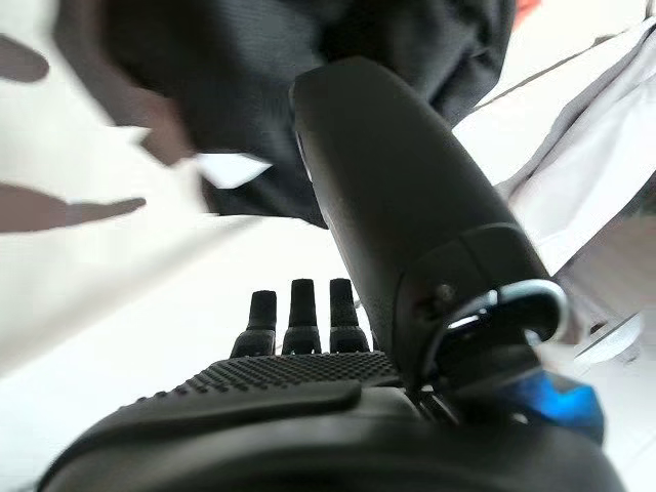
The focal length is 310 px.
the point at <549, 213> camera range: 55.6 cm
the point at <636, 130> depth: 48.5 cm
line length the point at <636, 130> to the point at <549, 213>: 17.0 cm
